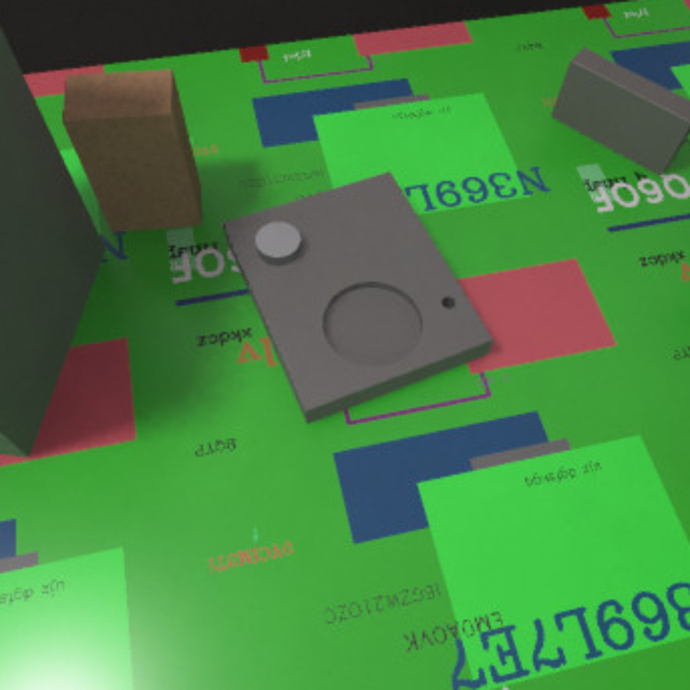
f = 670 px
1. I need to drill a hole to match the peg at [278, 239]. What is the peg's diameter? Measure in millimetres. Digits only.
24
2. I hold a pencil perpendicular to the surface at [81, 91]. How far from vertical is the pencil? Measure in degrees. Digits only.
0
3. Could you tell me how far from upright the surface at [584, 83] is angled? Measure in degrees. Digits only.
0
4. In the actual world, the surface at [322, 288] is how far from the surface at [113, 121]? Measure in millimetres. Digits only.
126
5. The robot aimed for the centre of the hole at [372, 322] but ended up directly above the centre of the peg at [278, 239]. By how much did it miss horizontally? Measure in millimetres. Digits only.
68
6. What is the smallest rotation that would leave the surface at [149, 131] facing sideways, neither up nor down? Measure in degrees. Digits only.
0
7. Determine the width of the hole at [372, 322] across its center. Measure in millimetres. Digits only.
51
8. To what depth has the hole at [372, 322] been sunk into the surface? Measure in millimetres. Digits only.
5
